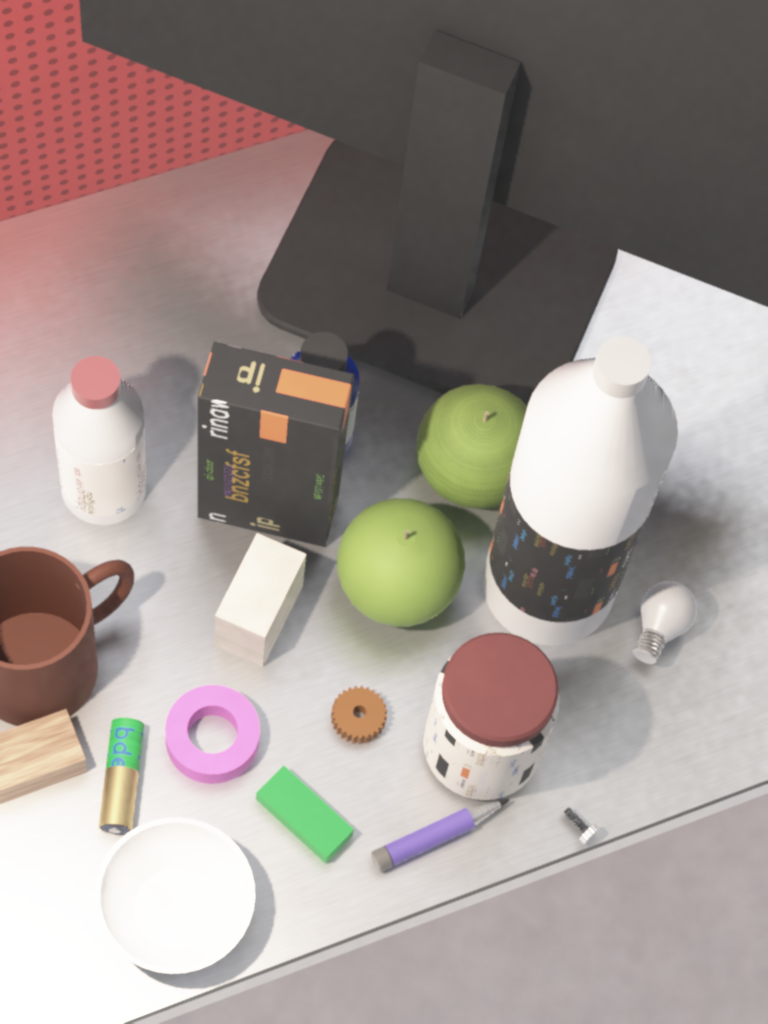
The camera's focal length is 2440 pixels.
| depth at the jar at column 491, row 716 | 1.45 m. |
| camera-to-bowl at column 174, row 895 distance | 1.50 m. |
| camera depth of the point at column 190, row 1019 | 2.12 m. |
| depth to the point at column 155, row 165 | 1.91 m. |
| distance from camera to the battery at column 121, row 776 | 1.51 m. |
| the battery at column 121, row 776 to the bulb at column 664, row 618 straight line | 0.36 m. |
